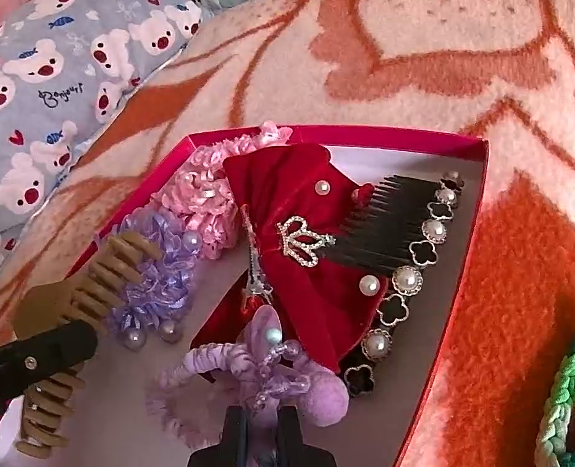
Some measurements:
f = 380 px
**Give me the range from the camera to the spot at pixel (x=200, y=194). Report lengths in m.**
0.204 m

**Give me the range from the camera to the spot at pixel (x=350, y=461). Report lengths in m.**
0.108 m

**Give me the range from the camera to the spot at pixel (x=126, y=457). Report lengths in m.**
0.141 m

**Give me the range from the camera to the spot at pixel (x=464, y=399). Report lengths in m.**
0.124 m

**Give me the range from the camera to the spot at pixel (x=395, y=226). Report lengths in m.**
0.163 m

